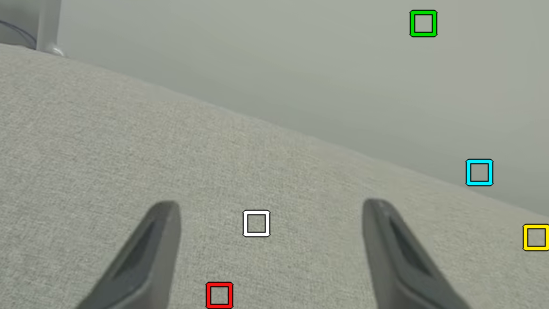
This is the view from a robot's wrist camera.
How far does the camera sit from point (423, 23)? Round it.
~65 centimetres
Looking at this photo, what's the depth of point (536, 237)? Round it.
~48 centimetres
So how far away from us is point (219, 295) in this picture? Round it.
~26 centimetres
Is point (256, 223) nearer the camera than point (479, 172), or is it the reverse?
point (256, 223)
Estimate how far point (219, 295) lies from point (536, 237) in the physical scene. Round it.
~37 centimetres
